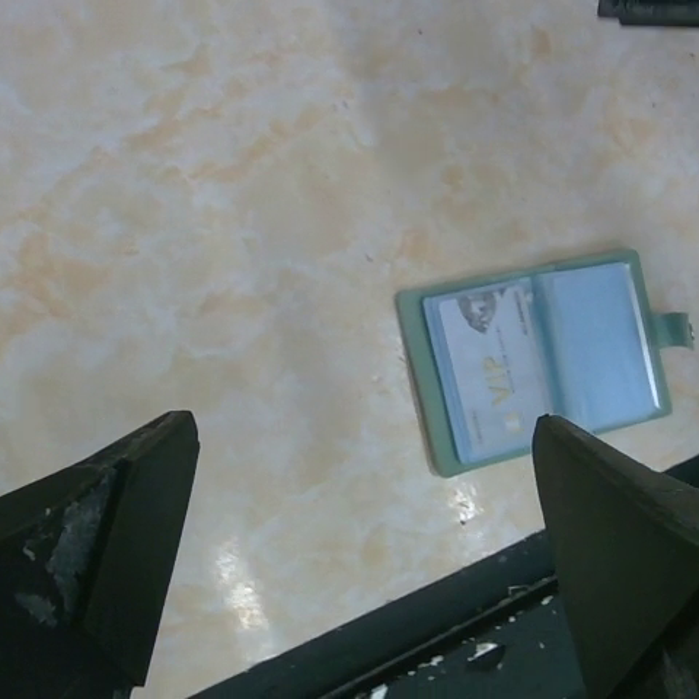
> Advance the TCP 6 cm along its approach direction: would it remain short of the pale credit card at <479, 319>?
Yes
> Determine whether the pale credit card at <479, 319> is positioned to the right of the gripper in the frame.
Yes
